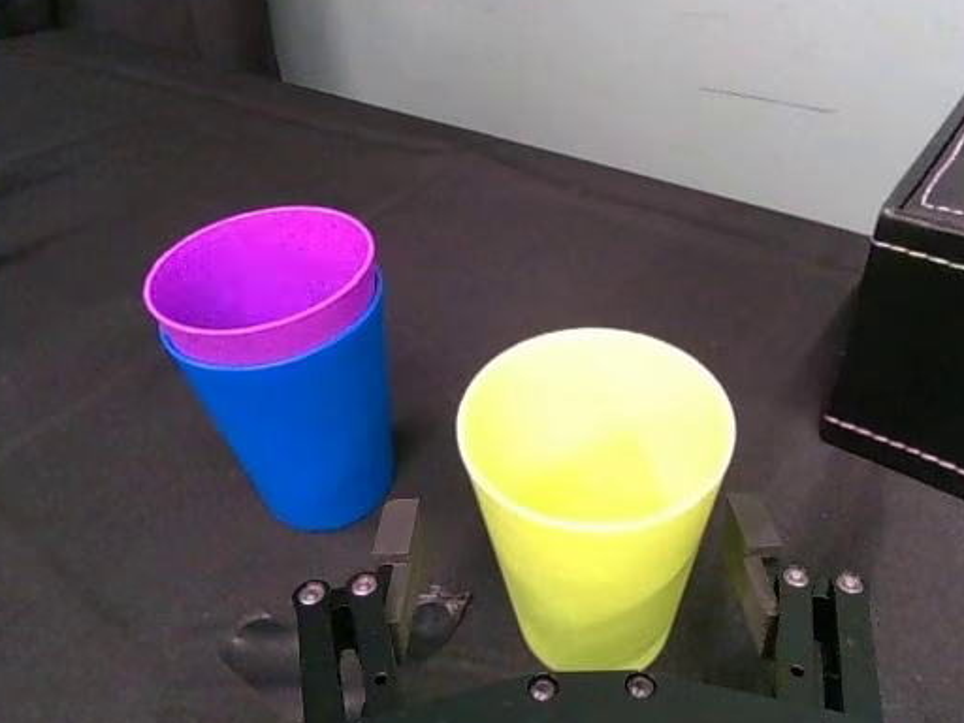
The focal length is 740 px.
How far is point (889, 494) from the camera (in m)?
0.247
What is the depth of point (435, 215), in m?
0.413
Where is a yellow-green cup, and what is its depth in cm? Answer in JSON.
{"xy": [595, 430], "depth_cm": 20.8}
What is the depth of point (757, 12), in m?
0.605
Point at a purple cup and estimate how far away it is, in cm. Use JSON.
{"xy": [264, 285], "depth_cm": 24.2}
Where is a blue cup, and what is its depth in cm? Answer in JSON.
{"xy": [305, 420], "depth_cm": 20.8}
